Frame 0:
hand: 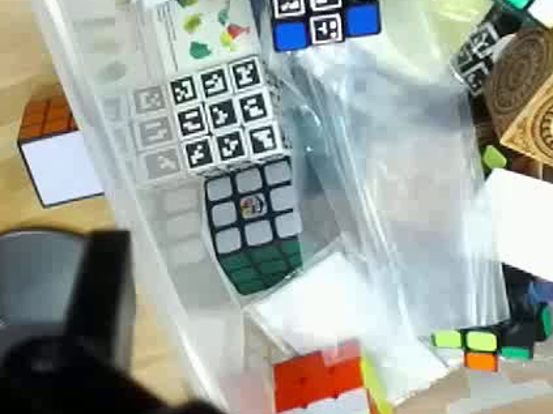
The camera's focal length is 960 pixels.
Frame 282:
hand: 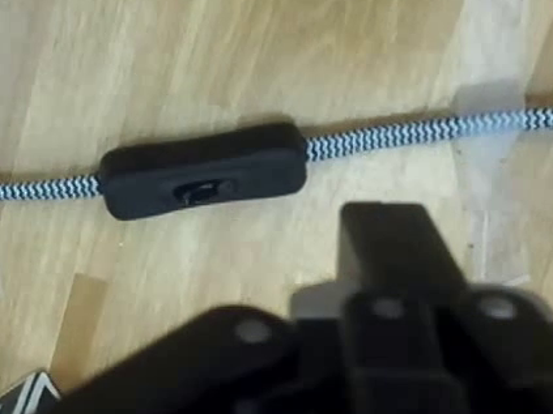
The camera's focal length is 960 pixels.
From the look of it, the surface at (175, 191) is 0.264 m from the camera.
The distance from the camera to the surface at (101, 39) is 0.272 m.
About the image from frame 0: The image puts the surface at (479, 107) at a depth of 0.555 m.
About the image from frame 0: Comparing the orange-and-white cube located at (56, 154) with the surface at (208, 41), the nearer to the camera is the surface at (208, 41).
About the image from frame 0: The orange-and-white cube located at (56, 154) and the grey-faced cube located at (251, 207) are 0.181 m apart.
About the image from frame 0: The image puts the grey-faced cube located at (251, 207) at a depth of 0.534 m.
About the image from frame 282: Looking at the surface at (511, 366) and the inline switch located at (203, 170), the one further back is the inline switch located at (203, 170).
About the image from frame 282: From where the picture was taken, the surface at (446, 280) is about 0.140 m away.
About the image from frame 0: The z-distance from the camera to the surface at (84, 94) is 0.373 m.
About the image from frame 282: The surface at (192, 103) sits 0.278 m from the camera.
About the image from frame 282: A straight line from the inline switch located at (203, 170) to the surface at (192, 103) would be 0.026 m long.
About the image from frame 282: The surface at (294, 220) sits 0.288 m from the camera.
